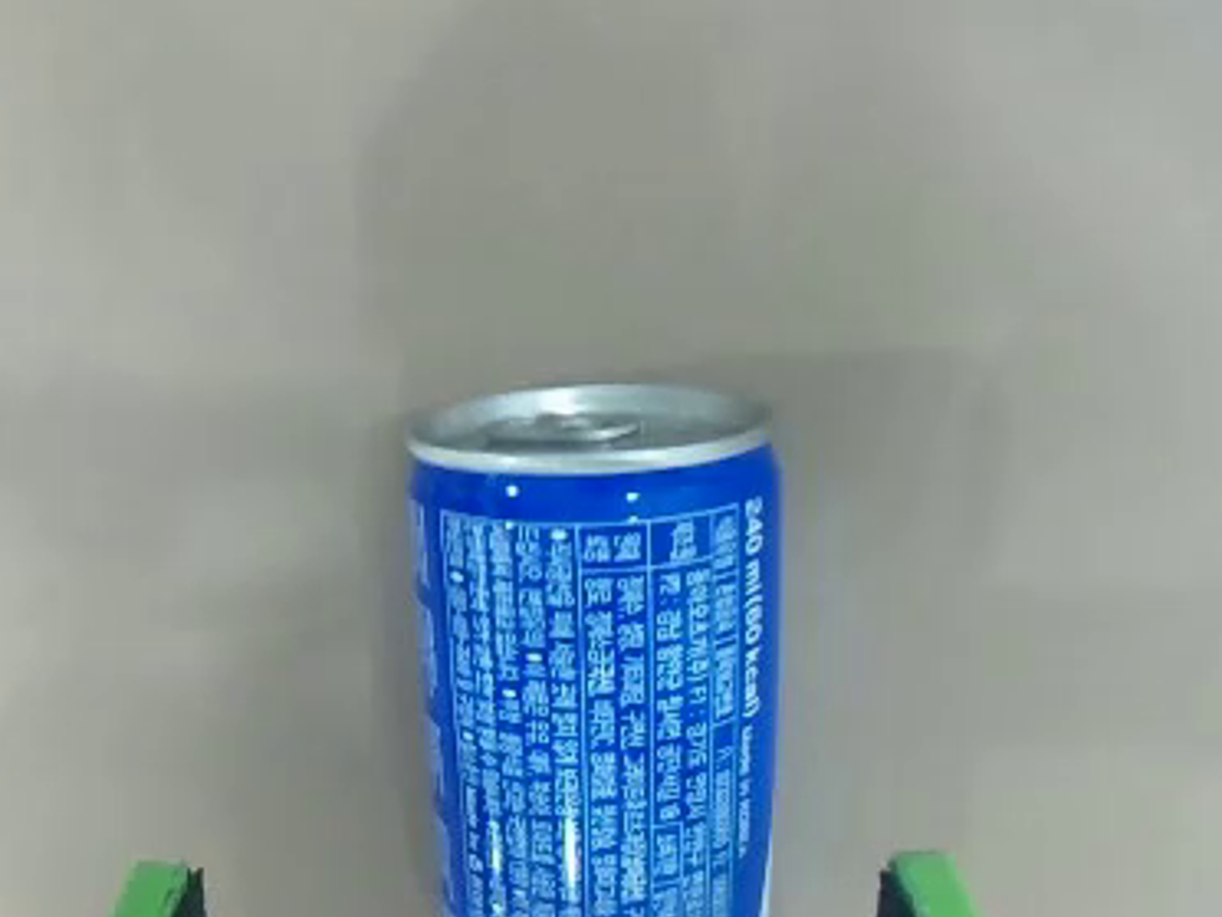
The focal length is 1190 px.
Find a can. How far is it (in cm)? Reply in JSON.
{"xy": [592, 517], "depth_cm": 14.5}
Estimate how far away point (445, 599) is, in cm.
15.9
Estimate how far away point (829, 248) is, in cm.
17.2
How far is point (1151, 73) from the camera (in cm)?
15.4
